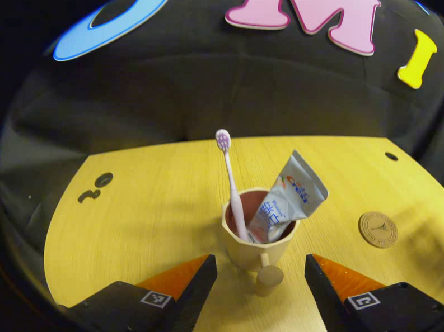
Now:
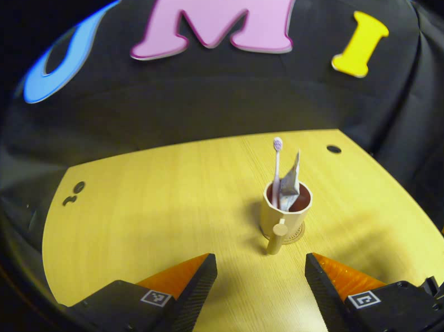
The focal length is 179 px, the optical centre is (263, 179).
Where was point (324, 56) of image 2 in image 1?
[392, 65]
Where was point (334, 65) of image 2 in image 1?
[399, 75]
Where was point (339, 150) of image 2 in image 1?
[395, 157]
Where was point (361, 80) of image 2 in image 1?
[415, 91]
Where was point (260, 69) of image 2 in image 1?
[345, 68]
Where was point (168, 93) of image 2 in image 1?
[252, 71]
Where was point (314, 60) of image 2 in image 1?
[383, 68]
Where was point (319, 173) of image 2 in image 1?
[385, 177]
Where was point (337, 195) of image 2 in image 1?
[409, 199]
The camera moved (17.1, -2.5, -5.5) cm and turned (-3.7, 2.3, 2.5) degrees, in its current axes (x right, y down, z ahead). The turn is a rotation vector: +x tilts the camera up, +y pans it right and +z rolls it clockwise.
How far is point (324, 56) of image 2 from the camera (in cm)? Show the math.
In image 1: (392, 65)
Lens distortion: too large to triangulate
Depth ≈ 34.9 cm
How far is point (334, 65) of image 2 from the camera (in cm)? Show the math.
In image 1: (399, 75)
Lens distortion: too large to triangulate
Depth ≈ 38.3 cm
